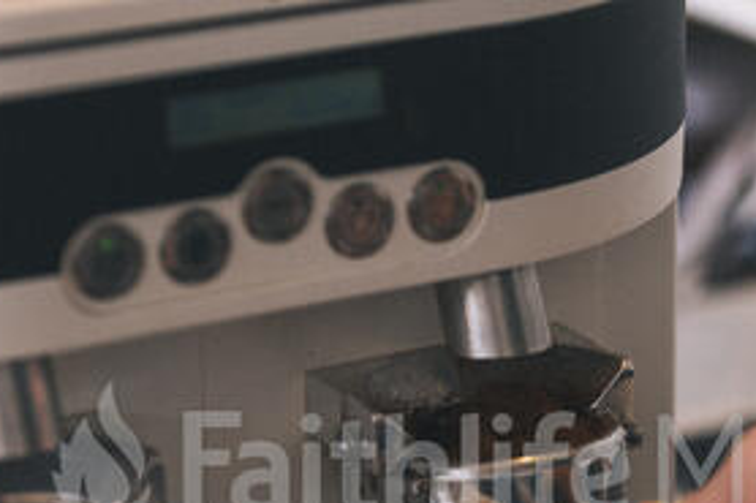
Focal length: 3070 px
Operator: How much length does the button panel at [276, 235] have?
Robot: ~15.5 cm
